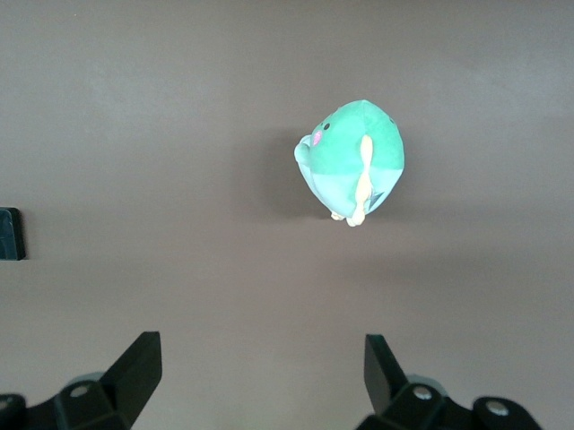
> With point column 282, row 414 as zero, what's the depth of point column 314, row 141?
-0.24m
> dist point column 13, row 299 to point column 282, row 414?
0.50m
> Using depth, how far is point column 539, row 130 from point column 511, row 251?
0.19m
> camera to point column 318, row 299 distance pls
0.57m
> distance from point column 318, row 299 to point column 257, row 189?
0.21m
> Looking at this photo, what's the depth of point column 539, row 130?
0.51m
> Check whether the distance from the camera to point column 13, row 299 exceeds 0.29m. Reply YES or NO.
YES
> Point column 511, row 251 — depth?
0.55m
